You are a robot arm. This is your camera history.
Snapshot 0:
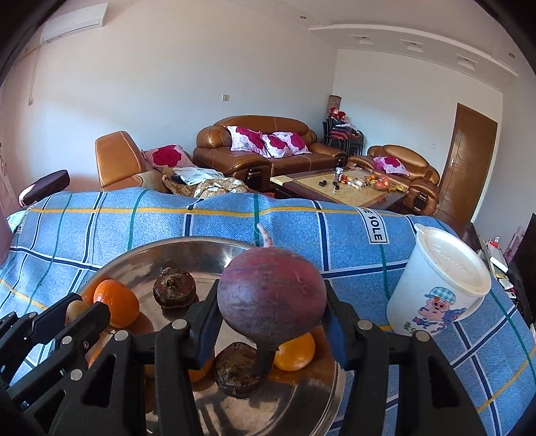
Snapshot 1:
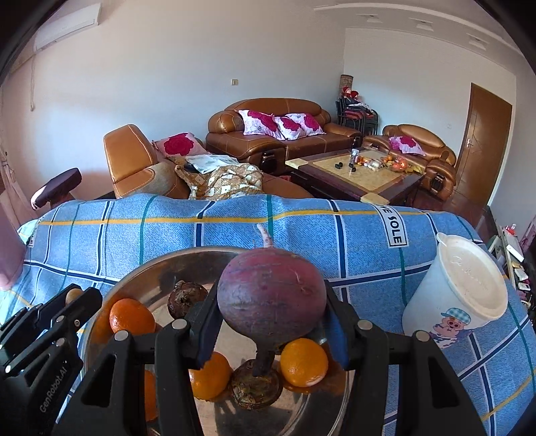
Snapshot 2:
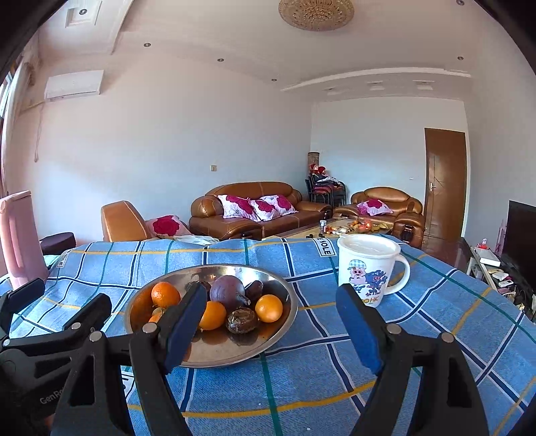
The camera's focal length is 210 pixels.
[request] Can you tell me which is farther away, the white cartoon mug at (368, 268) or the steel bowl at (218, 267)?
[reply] The steel bowl is the more distant one.
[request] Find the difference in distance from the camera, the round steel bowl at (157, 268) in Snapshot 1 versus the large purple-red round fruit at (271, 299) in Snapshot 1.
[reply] The round steel bowl at (157, 268) in Snapshot 1 sits 11.4 centimetres further back.
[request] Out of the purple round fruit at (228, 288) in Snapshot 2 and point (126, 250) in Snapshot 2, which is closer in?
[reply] The purple round fruit at (228, 288) in Snapshot 2 is closer.
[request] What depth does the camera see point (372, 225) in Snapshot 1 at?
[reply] Roughly 22.2 centimetres.
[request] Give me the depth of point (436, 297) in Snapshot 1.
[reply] Depth: 12.4 centimetres.
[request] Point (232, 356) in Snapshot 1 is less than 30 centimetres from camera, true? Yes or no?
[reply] Yes.
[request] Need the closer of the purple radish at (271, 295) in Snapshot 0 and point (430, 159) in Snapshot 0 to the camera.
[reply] The purple radish at (271, 295) in Snapshot 0 sits closer.
